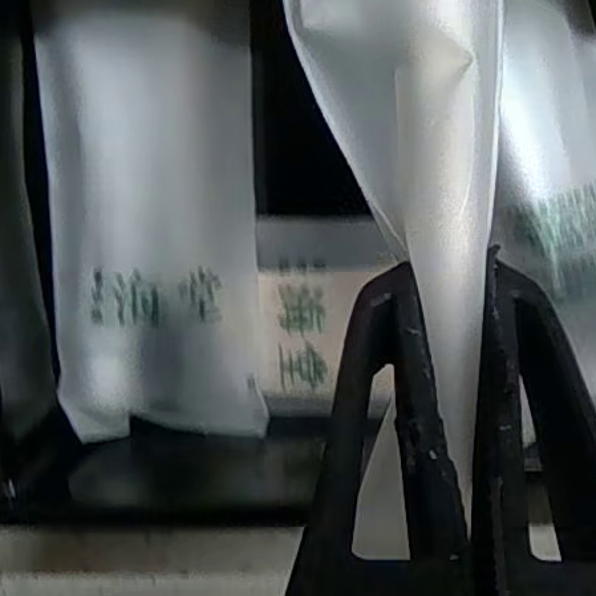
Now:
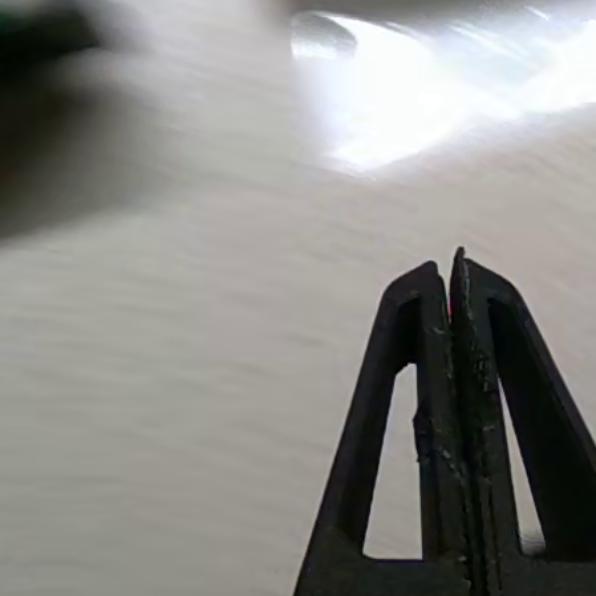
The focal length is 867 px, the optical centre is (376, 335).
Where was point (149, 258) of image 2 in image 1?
out of view
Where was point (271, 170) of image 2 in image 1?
out of view
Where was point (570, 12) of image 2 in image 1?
out of view
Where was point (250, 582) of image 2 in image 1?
out of view
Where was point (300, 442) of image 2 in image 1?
out of view
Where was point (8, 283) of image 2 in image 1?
out of view
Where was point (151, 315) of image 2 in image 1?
out of view
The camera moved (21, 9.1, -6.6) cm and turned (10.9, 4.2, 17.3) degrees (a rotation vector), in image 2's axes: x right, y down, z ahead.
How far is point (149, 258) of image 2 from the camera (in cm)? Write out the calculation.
Match in image 1: out of view, so can't triangulate
Depth ≈ 26.9 cm
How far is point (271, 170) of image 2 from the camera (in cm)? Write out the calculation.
Match in image 1: out of view, so can't triangulate
Depth ≈ 27.3 cm
